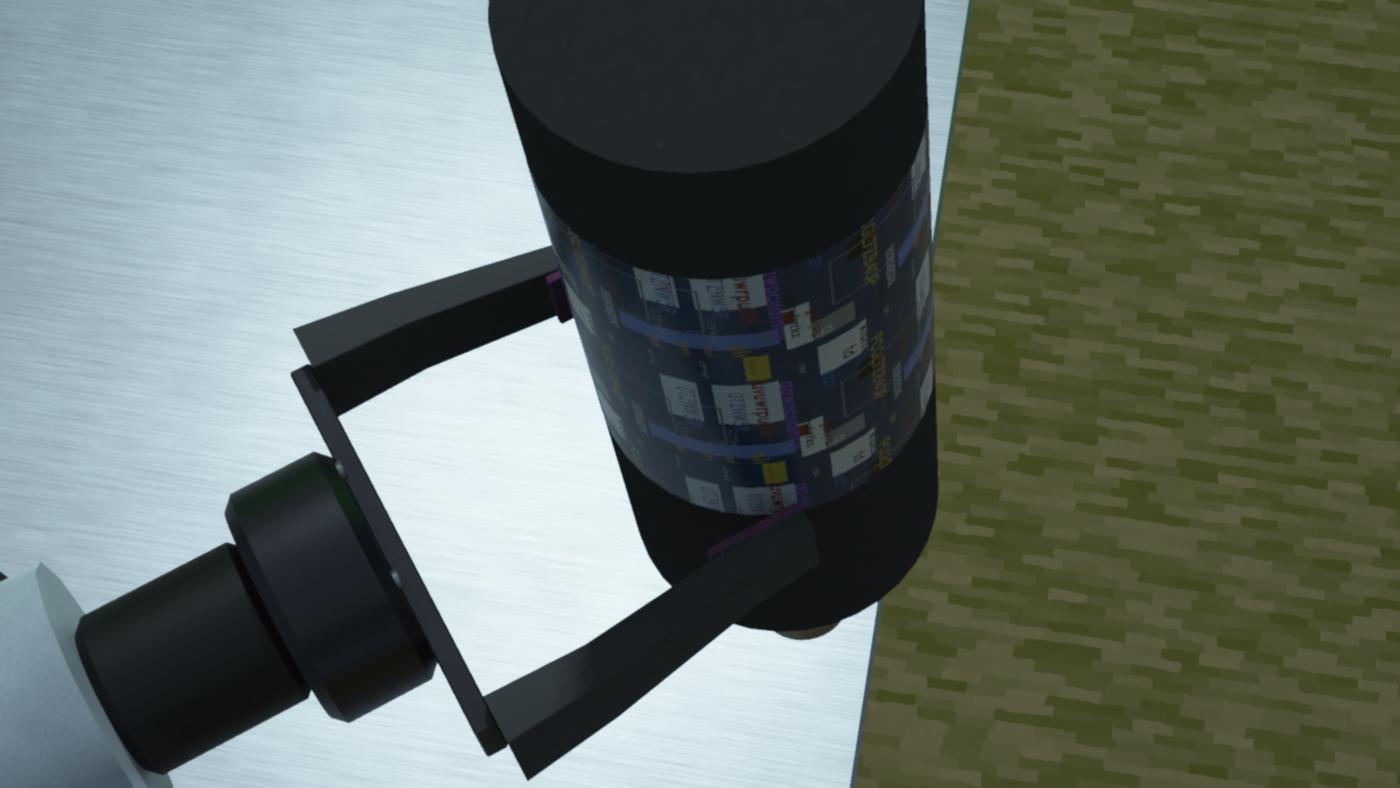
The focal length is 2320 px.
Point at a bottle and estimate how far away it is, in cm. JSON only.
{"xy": [746, 268], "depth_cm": 47.5}
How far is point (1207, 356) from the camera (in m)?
1.973
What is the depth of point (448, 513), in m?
0.928
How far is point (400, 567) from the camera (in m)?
0.574
